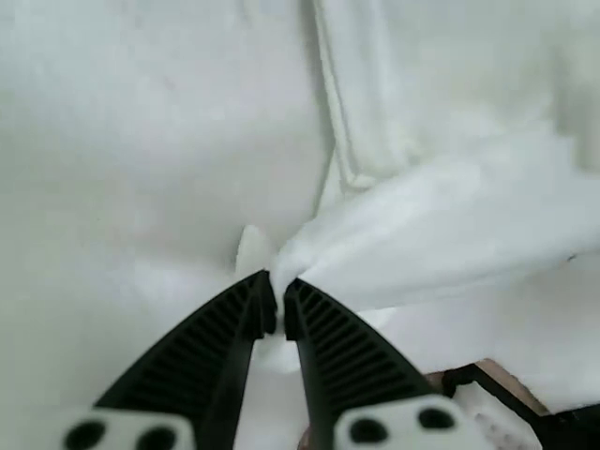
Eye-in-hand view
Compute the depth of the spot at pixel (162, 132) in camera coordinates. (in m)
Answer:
0.153
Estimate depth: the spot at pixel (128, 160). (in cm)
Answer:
15.7
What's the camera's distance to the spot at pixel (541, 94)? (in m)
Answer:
0.148
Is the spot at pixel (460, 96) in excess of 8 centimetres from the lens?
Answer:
yes
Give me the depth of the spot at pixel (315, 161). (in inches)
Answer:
6.2
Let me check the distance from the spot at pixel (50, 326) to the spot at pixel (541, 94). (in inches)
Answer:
8.6
